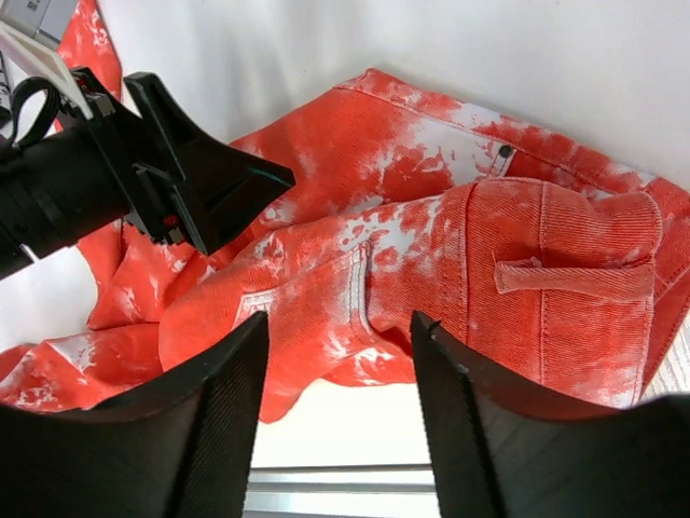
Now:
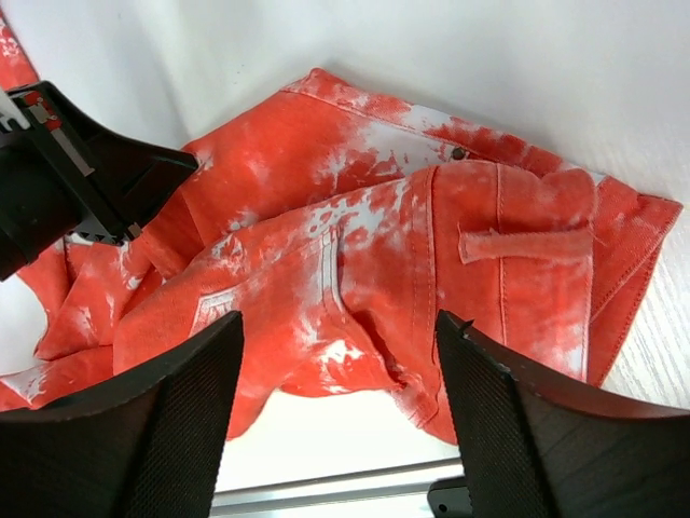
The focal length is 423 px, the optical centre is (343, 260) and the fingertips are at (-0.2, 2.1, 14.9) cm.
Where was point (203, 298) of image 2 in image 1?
[245, 296]
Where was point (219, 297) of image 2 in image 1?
[260, 297]
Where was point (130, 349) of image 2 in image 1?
[175, 335]
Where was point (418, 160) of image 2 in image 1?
[465, 157]
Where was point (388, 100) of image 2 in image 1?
[440, 98]
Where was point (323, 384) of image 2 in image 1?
[358, 377]
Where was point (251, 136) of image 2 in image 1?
[304, 130]
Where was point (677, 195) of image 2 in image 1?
out of view
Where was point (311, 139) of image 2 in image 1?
[361, 134]
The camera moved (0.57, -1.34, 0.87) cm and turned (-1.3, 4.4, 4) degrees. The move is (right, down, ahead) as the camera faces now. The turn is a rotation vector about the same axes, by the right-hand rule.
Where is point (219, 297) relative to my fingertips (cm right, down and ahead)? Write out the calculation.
Match in image 1: (260, 297)
Lens distortion: small
Corrected for the turn = (260, 297) rotated by (1.3, -4.4, -4) degrees = (228, 295)
Disparity in x = 228 − 219 = 9 px, too small to triangulate
Depth ≈ 26.4 cm
Right of the camera = (x − centre x) × depth / focal length = (219 − 343) × 26.4 / 423 = -7.7 cm
Down from the camera = (y − centre y) × depth / focal length = (297 − 260) × 26.4 / 423 = 2.3 cm
Offset = (right, down, depth) − fingertips = (-7.7, 2.3, 26.4) − (-0.2, 2.1, 14.9) = (-7.5, 0.2, 11.5) cm
Would closing now pinch that exact spot? no
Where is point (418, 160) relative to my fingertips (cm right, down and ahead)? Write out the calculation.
Match in image 1: (465, 157)
Lens distortion: small
Corrected for the turn = (465, 157) rotated by (1.3, -4.4, -4) degrees = (423, 142)
Disparity in y = 142 − 160 = -18 px
Pixels from centre = 142 − 260 = -118 px
Depth = (focal length × move down − pixels from centre × move ahead) / disparity = (423 × (-1.34) − (-118) × 0.87) / (-18) = (-566.82 − (-102.66)) / (-18) = -464.16 / (-18) = 25.8 cm
Right of the camera = (x − centre x) × depth / focal length = (418 − 343) × 25.8 / 423 = 4.6 cm
Down from the camera = (y − centre y) × depth / focal length = (160 − 260) × 25.8 / 423 = -6.1 cm
Offset = (right, down, depth) − fingertips = (4.6, -6.1, 25.8) − (-0.2, 2.1, 14.9) = (4.8, -8.2, 10.9) cm
Would closing now pinch that exact spot? no
